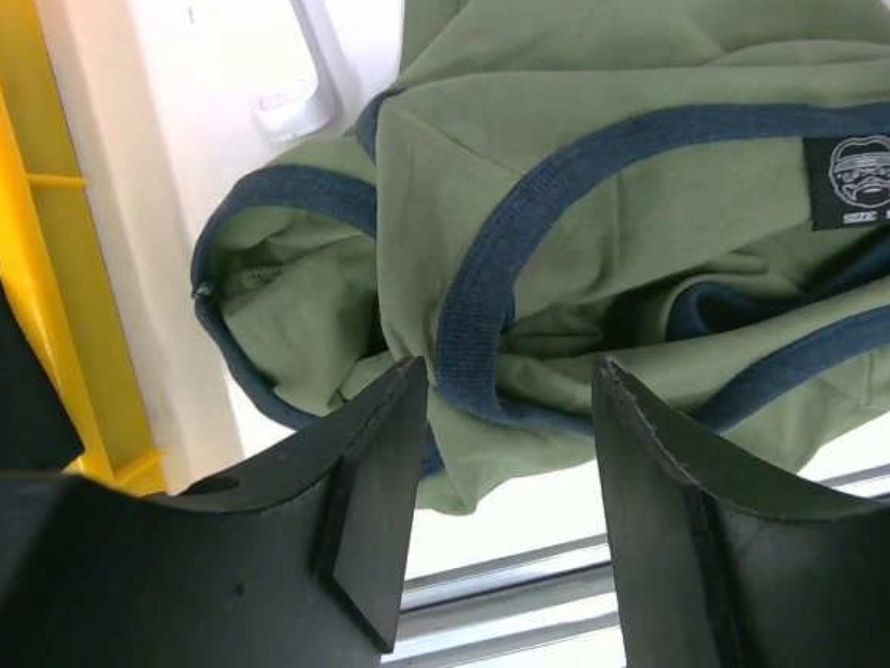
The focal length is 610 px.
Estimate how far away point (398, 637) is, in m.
0.297
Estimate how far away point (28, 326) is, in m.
0.213
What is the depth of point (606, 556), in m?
0.292
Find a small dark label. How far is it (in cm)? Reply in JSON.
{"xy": [867, 180], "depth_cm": 20.7}
